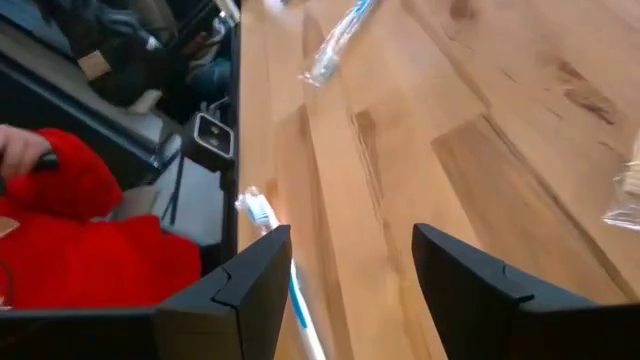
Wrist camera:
The camera is separated from the spot at pixel (109, 155) by 239.9 centimetres.
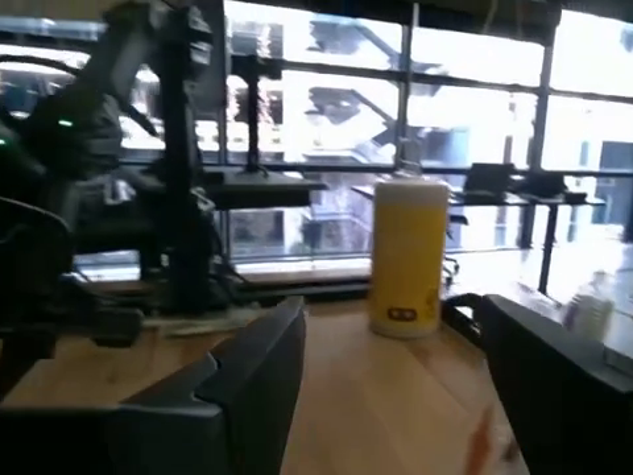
The camera is separated from the spot at pixel (497, 442) by 37.6 centimetres.
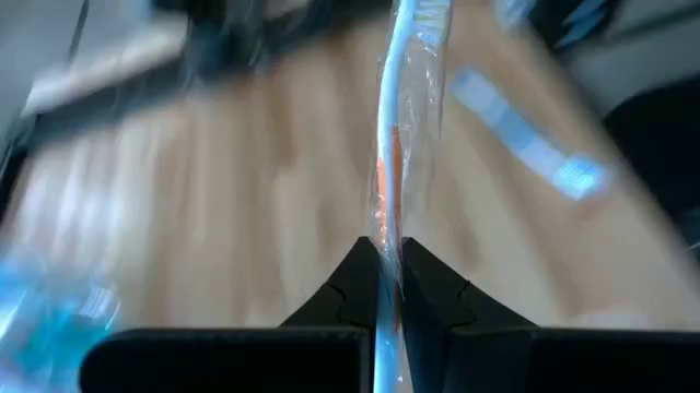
The camera is separated from the spot at pixel (544, 94) by 35.1 centimetres.
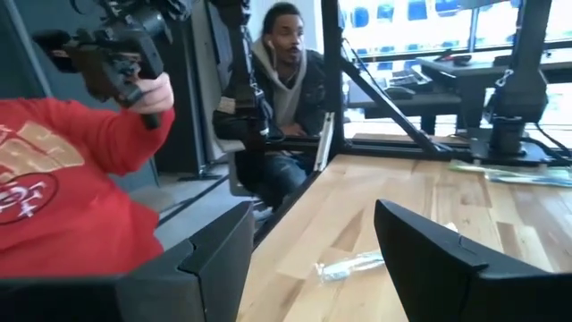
The camera is separated from the spot at pixel (259, 155) by 127.9 centimetres.
